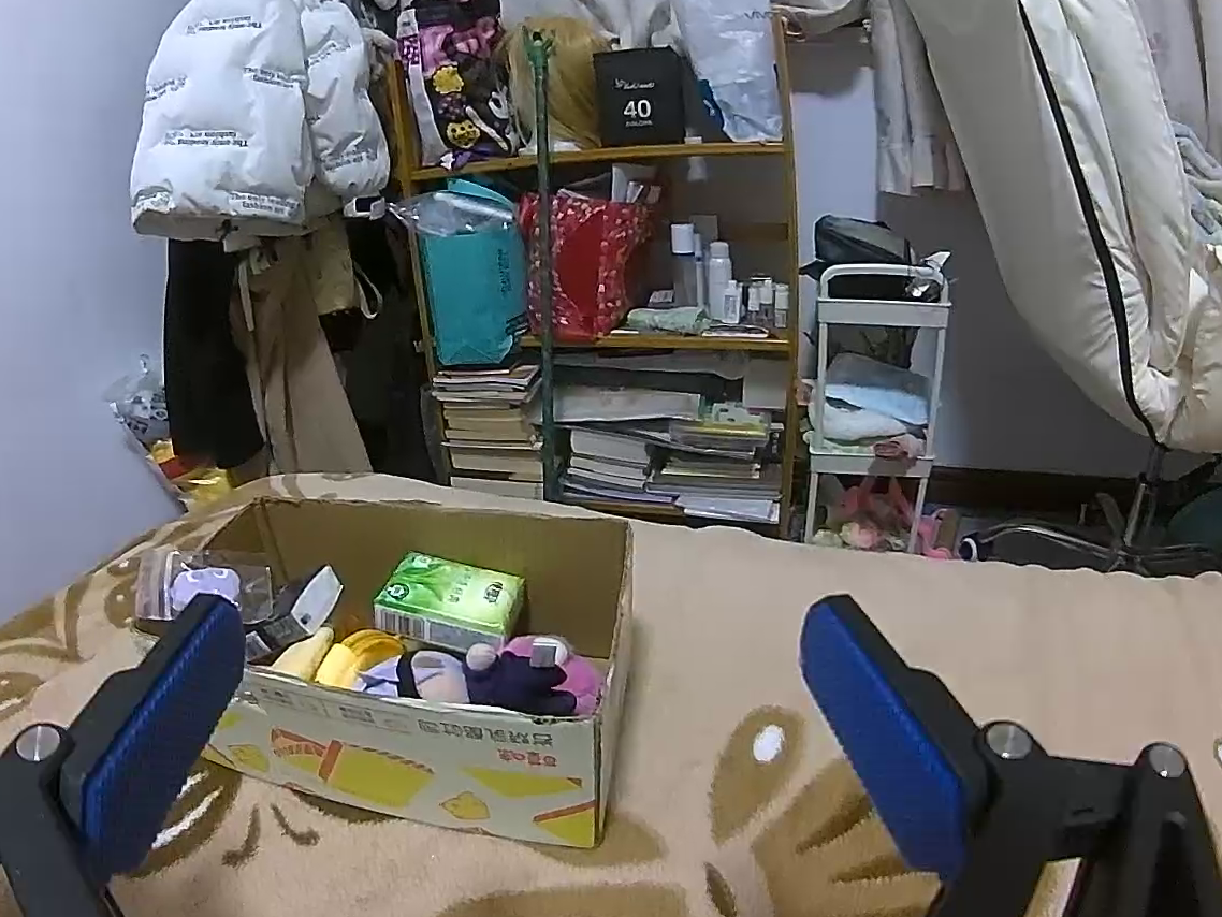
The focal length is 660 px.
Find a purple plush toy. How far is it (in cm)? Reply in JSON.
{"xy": [517, 670], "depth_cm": 27.8}
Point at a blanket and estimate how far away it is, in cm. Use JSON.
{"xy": [957, 663], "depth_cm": 34.0}
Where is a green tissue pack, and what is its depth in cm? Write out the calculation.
Location: (452, 600)
Opposite edges: (381, 587), (518, 621)
Size in the image = sqrt((518 - 381)**2 + (621 - 587)**2) = 141 px
Real size ~ 7.8 cm
Distance from the camera = focal length * real size / size in the image = 660 * 7.8 / 141 = 36.5 cm
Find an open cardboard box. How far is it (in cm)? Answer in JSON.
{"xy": [420, 754], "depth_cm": 26.0}
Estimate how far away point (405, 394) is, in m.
1.347
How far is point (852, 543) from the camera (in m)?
1.006
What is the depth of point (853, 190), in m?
1.119
